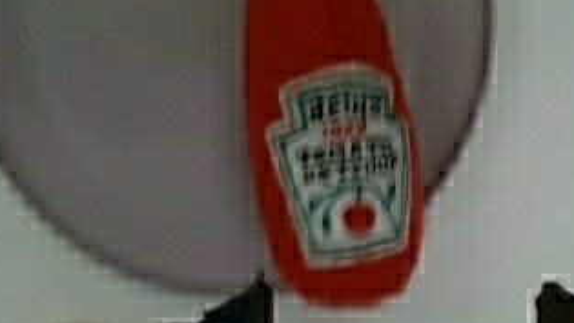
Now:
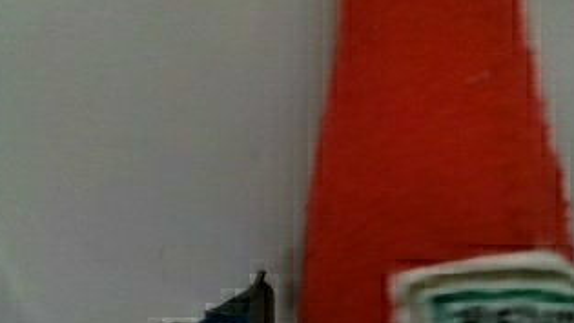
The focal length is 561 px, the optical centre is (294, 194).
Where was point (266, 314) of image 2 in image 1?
on the gripper
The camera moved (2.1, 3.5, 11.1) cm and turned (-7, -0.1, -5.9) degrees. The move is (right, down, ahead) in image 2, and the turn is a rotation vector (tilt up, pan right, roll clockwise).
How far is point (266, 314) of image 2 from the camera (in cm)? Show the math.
Match in image 1: it moves with the camera, so can't triangulate
Depth ≈ 13.7 cm
